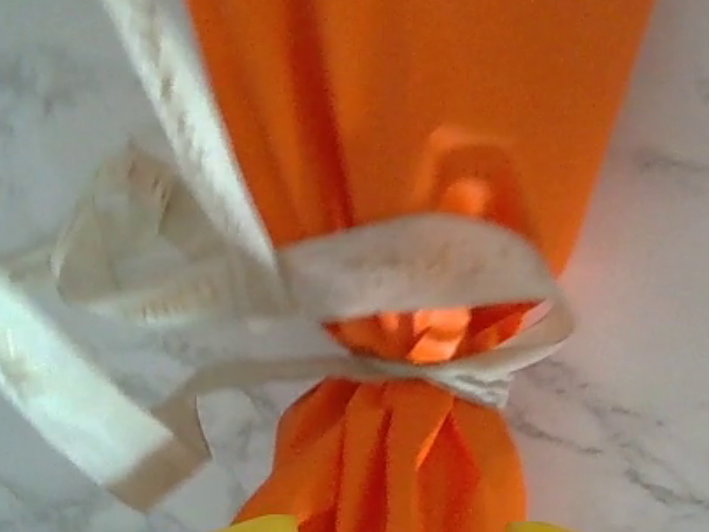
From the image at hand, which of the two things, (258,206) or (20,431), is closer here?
(258,206)

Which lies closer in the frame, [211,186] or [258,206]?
[211,186]

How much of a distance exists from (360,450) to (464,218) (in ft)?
0.239

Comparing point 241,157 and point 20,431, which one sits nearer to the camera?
point 241,157

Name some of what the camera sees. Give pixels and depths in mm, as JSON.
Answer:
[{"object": "orange paper", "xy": [416, 20], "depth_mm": 173}]

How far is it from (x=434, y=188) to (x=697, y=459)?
0.406ft

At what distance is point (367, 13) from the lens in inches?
6.99

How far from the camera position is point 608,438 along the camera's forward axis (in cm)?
22.2

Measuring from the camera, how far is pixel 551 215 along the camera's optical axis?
188mm

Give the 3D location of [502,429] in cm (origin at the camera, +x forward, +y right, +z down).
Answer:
(20.1, 4.4, 4.8)

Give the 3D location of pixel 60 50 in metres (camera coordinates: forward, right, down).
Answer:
(0.353, -0.145, -0.107)

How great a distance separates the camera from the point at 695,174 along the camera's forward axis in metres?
0.213

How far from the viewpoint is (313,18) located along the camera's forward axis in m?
0.190

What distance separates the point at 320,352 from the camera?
23.5 centimetres

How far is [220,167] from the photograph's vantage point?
0.621ft

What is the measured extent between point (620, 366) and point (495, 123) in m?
0.097

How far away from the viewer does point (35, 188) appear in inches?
14.04

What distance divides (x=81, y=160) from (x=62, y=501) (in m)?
0.165
